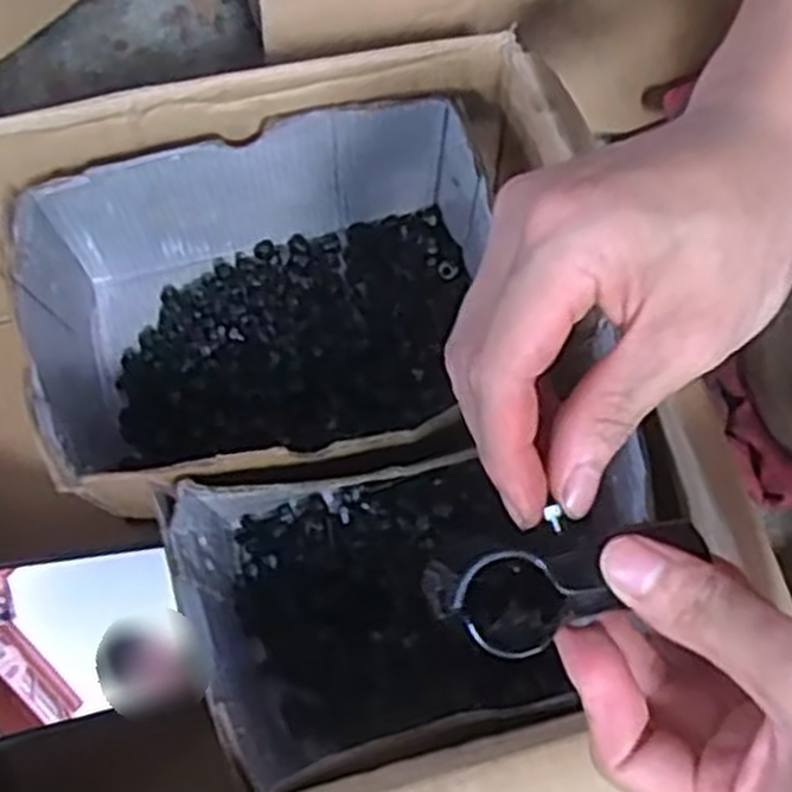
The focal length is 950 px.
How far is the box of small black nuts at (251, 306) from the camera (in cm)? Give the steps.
Edges: (19, 334), (492, 211)
True span ≈ 22.9 cm
Span in the image = √((492 − 19)² + (334 − 211)²) = 489 px
Depth = focal length × true span / span in the image = 950 × 22.9 / 489 = 44.5 cm
